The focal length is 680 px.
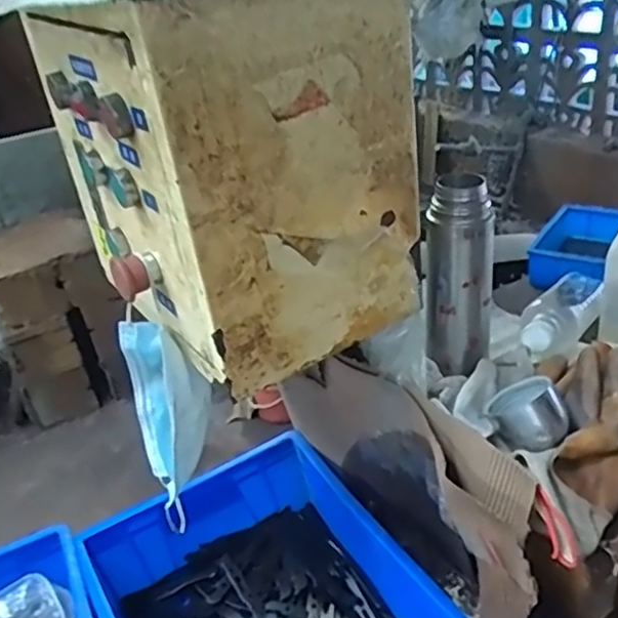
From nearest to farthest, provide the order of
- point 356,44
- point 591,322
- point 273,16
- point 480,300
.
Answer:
1. point 273,16
2. point 356,44
3. point 480,300
4. point 591,322

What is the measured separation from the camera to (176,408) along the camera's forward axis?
58.0cm

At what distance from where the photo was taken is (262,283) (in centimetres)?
50.2

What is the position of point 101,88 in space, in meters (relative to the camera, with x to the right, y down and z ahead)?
(-0.148, -0.158, 0.498)

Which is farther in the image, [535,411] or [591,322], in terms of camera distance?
[591,322]

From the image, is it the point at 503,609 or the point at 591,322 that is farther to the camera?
the point at 591,322

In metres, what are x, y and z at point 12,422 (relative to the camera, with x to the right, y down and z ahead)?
(-0.926, 0.357, 2.173)

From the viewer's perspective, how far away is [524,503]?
52.0 centimetres

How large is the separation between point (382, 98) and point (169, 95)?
0.166m

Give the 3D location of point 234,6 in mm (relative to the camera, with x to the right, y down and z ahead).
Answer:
(-45, -181, 413)

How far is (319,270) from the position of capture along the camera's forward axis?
0.529 m

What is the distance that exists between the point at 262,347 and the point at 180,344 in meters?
0.102

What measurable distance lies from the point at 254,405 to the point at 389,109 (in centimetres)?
163.4

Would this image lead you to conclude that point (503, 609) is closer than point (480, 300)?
Yes

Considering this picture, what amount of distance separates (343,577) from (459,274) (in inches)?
15.63

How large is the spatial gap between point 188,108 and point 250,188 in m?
0.070

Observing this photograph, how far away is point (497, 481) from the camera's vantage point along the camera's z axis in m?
0.543

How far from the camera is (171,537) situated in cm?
85.3

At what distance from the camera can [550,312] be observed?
2.367ft

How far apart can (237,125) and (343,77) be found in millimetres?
90

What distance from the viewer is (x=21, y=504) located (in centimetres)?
205.5

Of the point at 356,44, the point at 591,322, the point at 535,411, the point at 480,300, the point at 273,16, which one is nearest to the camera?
the point at 273,16

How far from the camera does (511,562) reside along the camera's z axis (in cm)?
54.2
